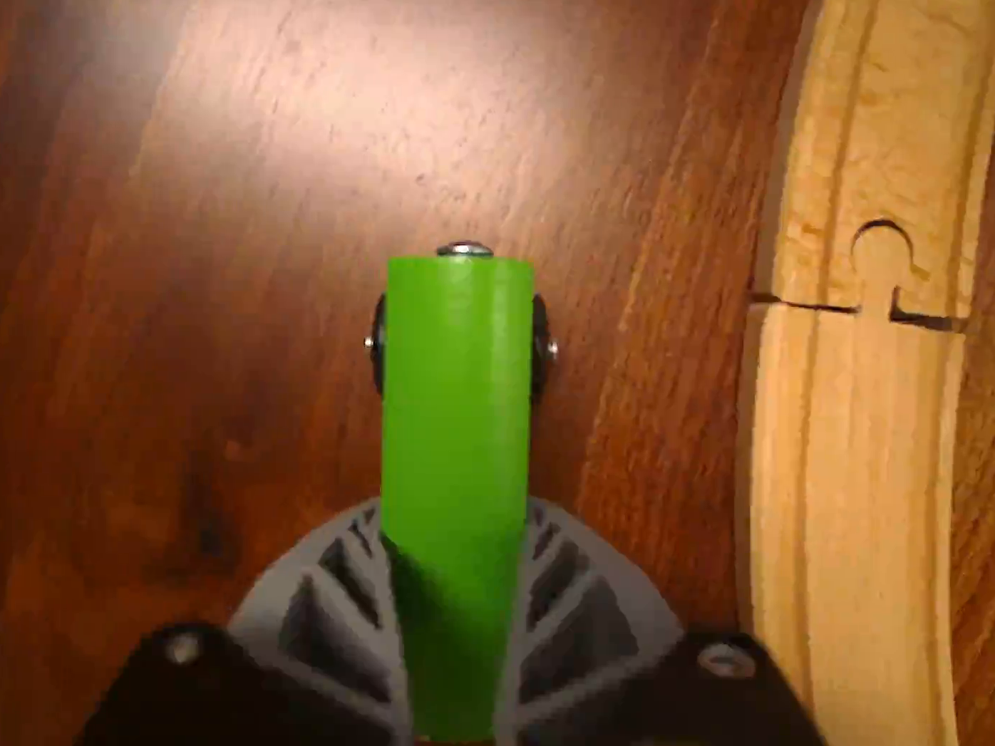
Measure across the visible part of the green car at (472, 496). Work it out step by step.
Physical size ≈ 2.3 cm
Edges: (380, 483), (528, 505)
Size in the image = √((528 − 380)² + (505 − 483)²) = 150 px
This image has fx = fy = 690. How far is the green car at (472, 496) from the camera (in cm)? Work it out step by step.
Depth = focal length × physical size / size in the image = 690 × 2.3 / 150 = 10.6 cm
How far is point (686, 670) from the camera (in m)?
0.07
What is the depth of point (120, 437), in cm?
13.6
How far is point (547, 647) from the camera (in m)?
0.08
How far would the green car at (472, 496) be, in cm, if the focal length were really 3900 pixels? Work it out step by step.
Depth = focal length × physical size / size in the image = 3900 × 2.3 / 150 = 59.8 cm
